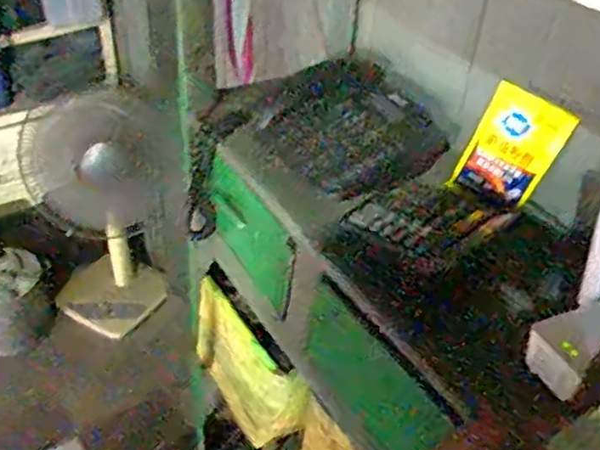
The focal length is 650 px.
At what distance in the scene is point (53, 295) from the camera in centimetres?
202.9

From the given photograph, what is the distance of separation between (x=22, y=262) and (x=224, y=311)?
4.094 feet

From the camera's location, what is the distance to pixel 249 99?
0.819 meters

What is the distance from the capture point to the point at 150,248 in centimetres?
193.0

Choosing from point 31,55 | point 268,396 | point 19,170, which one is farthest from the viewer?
point 19,170

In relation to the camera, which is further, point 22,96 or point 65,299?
point 65,299

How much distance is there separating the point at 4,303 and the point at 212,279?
4.130ft

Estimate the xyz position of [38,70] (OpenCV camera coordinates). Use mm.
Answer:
(-693, -412, 1715)

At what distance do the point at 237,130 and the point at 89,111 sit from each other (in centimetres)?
111.8

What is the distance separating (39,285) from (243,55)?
55.33 inches

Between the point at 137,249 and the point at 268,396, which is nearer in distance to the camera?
the point at 268,396

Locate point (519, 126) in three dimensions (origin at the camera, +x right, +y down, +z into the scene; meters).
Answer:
(0.230, -0.103, 0.711)

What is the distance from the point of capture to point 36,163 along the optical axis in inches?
75.80

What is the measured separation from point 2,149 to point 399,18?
137.9cm

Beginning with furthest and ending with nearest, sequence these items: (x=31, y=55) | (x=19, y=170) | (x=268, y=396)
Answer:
(x=19, y=170) → (x=31, y=55) → (x=268, y=396)

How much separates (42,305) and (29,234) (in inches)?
9.16

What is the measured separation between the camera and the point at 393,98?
806 millimetres

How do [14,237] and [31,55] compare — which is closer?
[31,55]

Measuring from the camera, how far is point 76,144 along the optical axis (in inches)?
73.74

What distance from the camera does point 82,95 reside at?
5.847 ft

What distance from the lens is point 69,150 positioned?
187.2 cm

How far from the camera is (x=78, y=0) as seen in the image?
1698mm

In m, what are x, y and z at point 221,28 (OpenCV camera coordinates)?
(-0.098, -0.244, 0.822)
